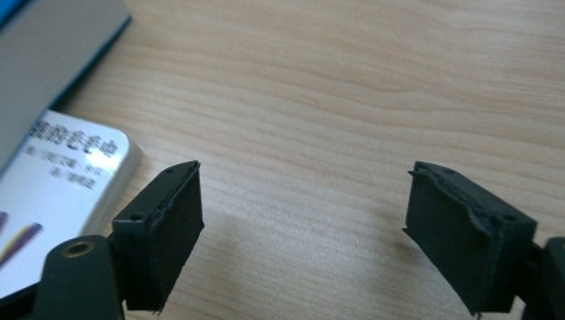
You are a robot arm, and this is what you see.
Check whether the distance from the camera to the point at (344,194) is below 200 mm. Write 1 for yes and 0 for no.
1
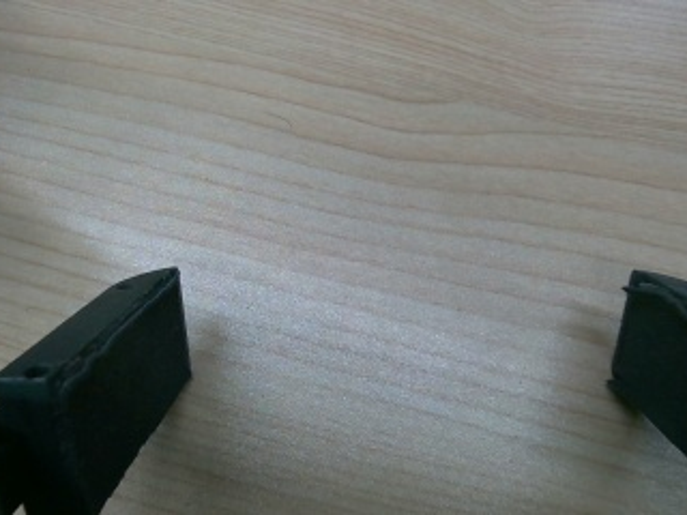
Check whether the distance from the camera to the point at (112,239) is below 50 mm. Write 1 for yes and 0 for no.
0
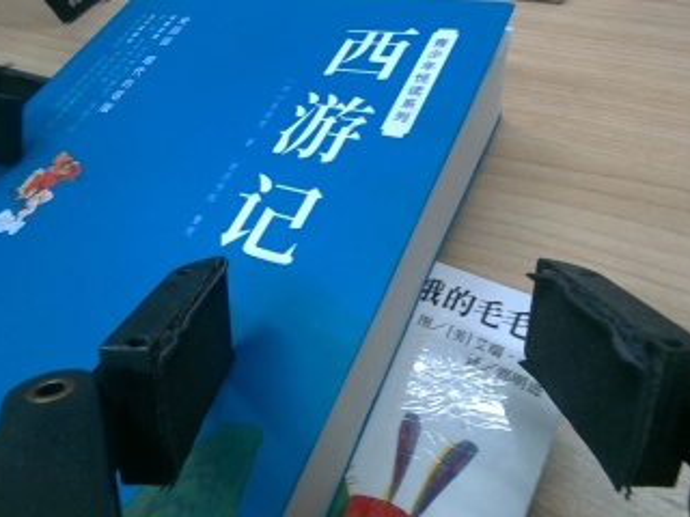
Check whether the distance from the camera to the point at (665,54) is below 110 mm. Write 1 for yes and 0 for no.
0
